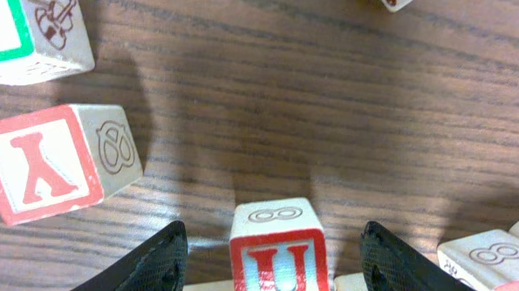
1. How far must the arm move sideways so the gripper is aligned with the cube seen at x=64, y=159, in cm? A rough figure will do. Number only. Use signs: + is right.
-6
